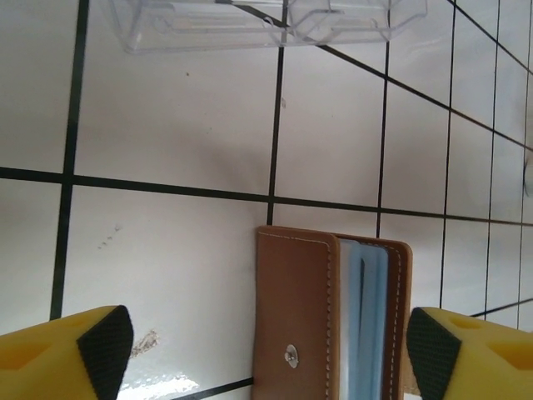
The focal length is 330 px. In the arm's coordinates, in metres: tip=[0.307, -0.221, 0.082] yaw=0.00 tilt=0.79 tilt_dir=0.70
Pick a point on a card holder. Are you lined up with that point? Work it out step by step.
Card holder: at (296, 308)
Spot straight below the gripper: (171, 276)
Gap right in the image: about 0.048 m
Gap up in the image: about -0.016 m
Image right, in the arm's axes = (cos(yaw), sin(yaw)) = (cos(0.00), sin(0.00)) = (1.000, 0.000)
Image up, in the arm's axes = (-sin(yaw), cos(yaw)) = (0.000, 1.000)
Move = gap right * image right + gap up * image up = 0.048 * (1.000, 0.000) + (-0.016) * (0.000, 1.000) = (0.048, -0.016) m
Target = tip + move = (0.307, -0.221) + (0.048, -0.016) = (0.355, -0.237) m
Distance to move = sqrt(0.048^2 + (-0.016)^2) = 0.051 m
Lined up (within 0.02 m)? 0.051 >= 0.02, so no
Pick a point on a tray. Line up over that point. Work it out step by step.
Tray: at (266, 21)
Spot straight below the gripper: (171, 276)
Gap right in the image: about 0.052 m
Gap up in the image: about 0.135 m
Image right, in the arm's axes = (cos(yaw), sin(yaw)) = (cos(0.00), sin(0.00)) = (1.000, 0.000)
Image up, in the arm's axes = (-sin(yaw), cos(yaw)) = (0.000, 1.000)
Move = gap right * image right + gap up * image up = 0.052 * (1.000, 0.000) + 0.135 * (0.000, 1.000) = (0.052, 0.135) m
Target = tip + move = (0.307, -0.221) + (0.052, 0.135) = (0.359, -0.086) m
Distance to move = sqrt(0.052^2 + 0.135^2) = 0.145 m
Lined up before the move (within 0.02 m)? 0.145 >= 0.02, so no
